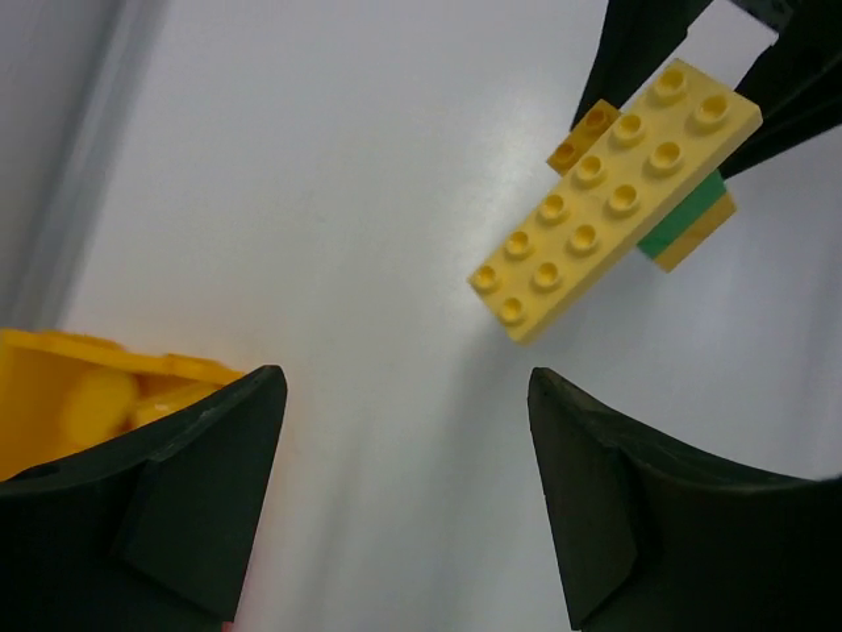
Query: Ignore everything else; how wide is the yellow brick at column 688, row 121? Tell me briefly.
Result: Measured across, the yellow brick at column 688, row 121 comes to 3.1 centimetres.
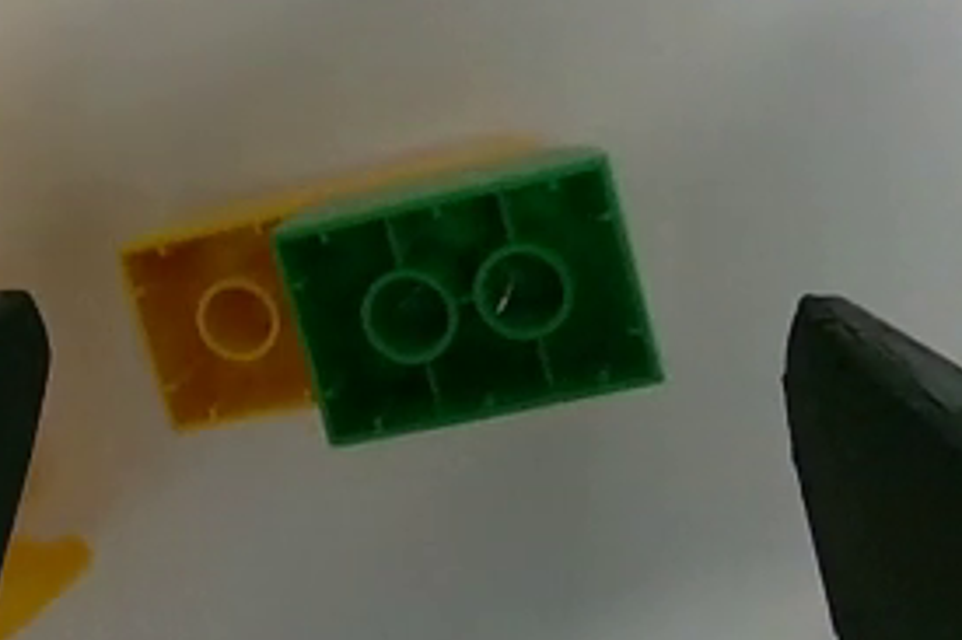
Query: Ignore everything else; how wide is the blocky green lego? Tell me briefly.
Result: Measured across, the blocky green lego comes to 4.6 centimetres.
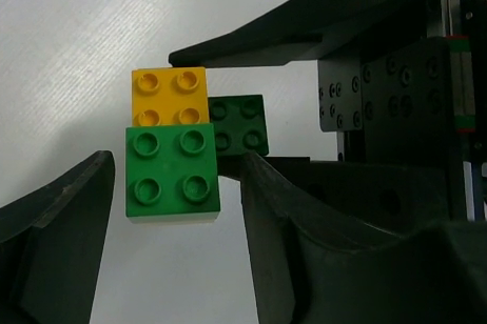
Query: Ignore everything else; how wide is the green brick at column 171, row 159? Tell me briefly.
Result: Measured across, the green brick at column 171, row 159 comes to 3.1 centimetres.
